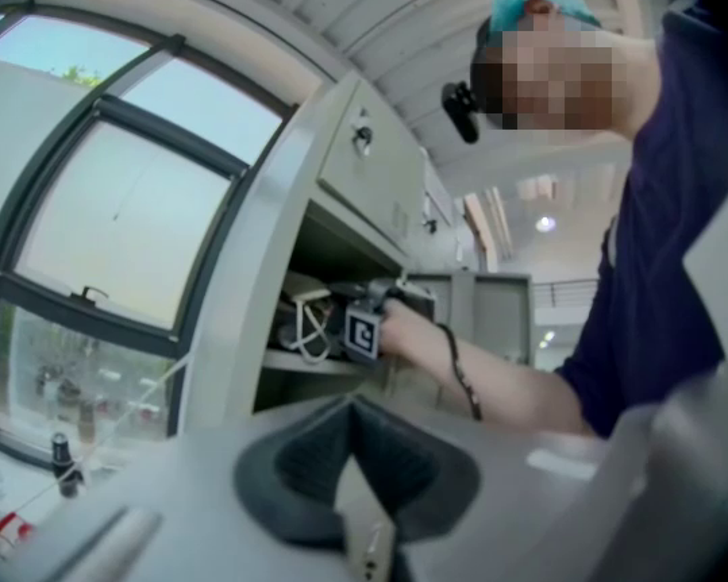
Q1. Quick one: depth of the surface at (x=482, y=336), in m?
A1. Roughly 0.337 m

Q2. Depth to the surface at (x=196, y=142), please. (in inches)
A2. Roughly 24.2 in

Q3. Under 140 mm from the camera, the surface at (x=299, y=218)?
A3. No

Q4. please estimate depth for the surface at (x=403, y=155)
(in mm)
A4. Roughly 477 mm

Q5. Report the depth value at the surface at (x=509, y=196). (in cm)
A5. Roughly 401.0 cm

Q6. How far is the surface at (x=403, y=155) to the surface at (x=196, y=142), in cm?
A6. Roughly 90.2 cm

